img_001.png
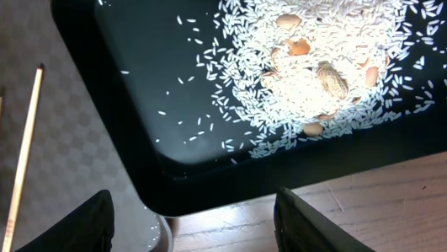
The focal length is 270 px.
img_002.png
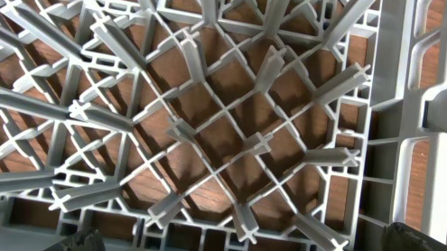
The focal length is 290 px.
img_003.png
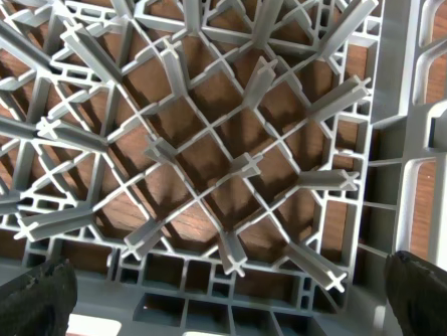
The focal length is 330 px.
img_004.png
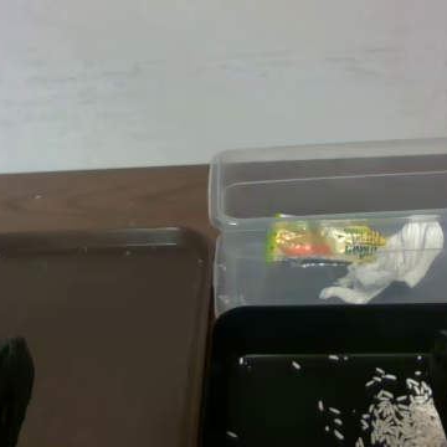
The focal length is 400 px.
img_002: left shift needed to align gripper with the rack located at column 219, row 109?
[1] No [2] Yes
2
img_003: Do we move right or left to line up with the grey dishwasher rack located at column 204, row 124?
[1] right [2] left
2
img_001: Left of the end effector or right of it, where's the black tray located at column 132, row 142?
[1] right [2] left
2
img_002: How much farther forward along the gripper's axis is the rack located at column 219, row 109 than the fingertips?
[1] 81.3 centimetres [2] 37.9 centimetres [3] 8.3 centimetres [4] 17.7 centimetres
4
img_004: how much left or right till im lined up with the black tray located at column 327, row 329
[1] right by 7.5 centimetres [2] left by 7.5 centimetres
1
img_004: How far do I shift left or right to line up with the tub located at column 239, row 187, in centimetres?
right by 1.4 centimetres
